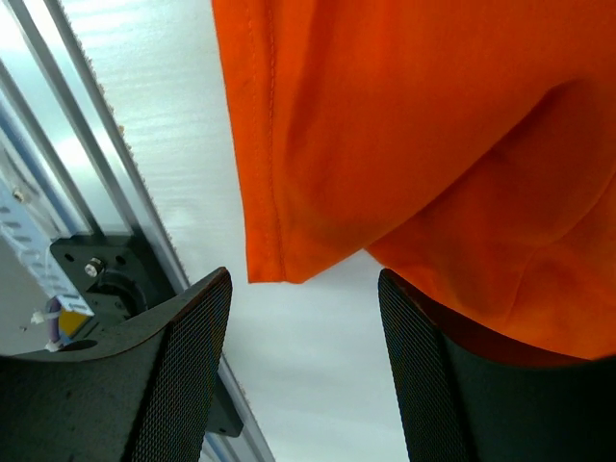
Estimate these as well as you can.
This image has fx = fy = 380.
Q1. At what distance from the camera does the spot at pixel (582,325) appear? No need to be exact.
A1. 6 inches

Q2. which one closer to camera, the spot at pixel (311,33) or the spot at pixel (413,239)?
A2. the spot at pixel (311,33)

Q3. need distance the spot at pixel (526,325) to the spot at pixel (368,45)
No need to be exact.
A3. 5 inches

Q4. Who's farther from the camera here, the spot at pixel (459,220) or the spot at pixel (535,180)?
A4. the spot at pixel (459,220)

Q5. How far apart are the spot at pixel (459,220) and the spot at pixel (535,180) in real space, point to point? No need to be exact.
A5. 1 inch

